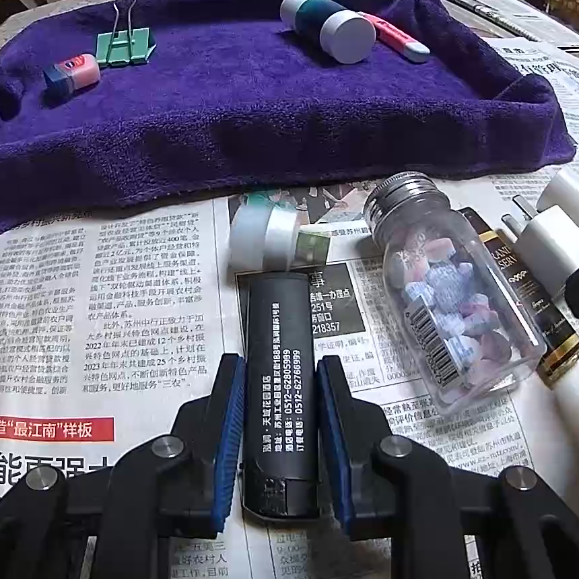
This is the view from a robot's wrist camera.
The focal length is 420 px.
Can you tell how far the white cap is from the camera? A rough figure will do.
Answer:
137 millimetres
Which is at less depth: the teal jar or the white plug?
Answer:
The white plug
Nearer to camera: the green clip, or the newspaper?
Answer:
The newspaper
How far would I have to move to get from the small eraser located at (x=72, y=76) to the teal jar located at (x=326, y=22) in a straight line? A rough figure will do.
Answer:
167 millimetres
Tell me the distance from the viewpoint to the black bar. A rough figure will do.
Answer:
117 millimetres
